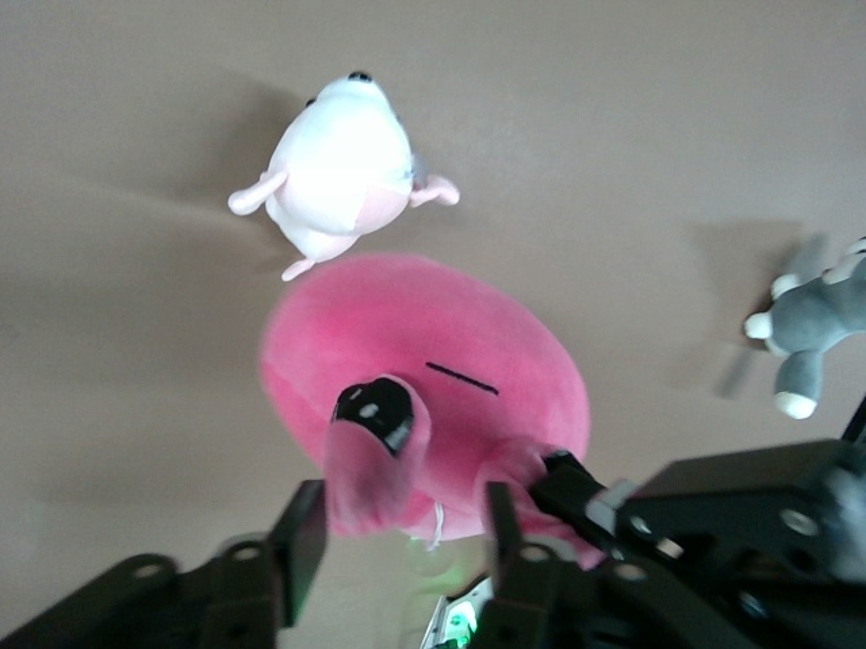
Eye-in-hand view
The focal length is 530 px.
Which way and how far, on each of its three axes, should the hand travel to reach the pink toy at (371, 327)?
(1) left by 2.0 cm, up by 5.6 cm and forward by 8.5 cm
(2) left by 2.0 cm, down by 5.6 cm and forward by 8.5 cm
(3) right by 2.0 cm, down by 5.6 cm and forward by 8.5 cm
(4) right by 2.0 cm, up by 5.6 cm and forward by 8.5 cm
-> (1) left by 2.0 cm, up by 5.6 cm and forward by 8.5 cm
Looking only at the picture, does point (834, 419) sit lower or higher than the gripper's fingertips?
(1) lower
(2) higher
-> (2) higher
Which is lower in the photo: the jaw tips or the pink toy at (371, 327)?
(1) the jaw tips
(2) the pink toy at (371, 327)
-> (1) the jaw tips
